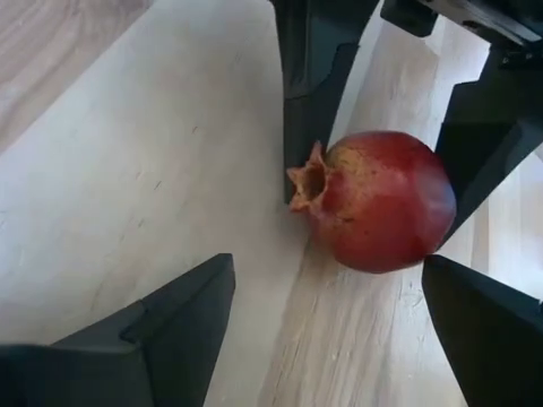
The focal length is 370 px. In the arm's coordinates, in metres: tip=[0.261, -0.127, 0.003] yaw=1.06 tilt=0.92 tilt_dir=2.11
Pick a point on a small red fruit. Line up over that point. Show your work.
Small red fruit: pixel (375, 196)
Where the gripper would land: (295, 283)
Gap right in the image ≈ 0.002 m
Gap up in the image ≈ 0.018 m
Image right, in the arm's axes = (cos(yaw), sin(yaw)) = (cos(1.06), sin(1.06)) = (0.489, 0.872)
Image up, in the arm's axes = (-sin(yaw), cos(yaw)) = (-0.872, 0.489)
Move = gap right × image right + gap up × image up = 0.002 × (0.489, 0.872) + 0.018 × (-0.872, 0.489) = (-0.015, 0.011) m
New position = tip + move = (0.261, -0.127) + (-0.015, 0.011) = (0.246, -0.116) m
Length of the move = √((-0.015)² + 0.011²) = 0.019 m
Lined up before moving (within 0.02 m)? 0.019 < 0.02, so yes
